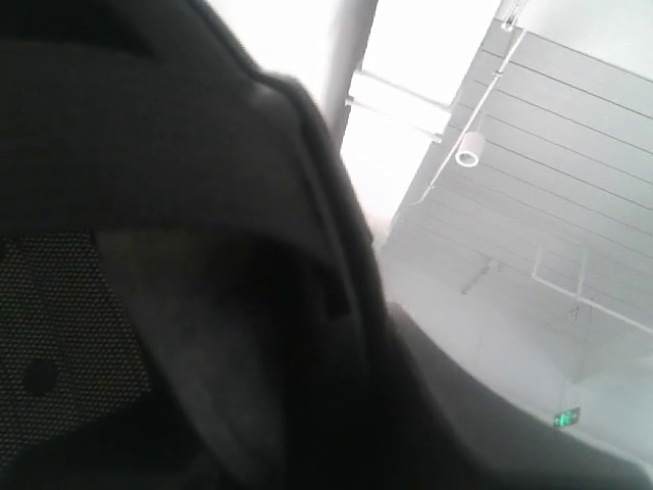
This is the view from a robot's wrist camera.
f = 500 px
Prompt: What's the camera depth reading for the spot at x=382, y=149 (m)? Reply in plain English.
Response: The camera is 2.8 m from the spot at x=382, y=149.

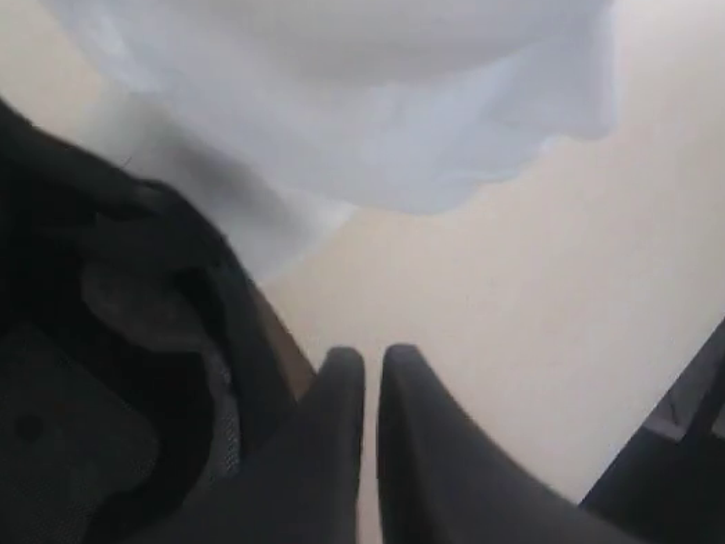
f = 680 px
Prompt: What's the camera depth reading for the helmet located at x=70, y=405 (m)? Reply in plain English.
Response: The camera is 0.3 m from the helmet located at x=70, y=405.

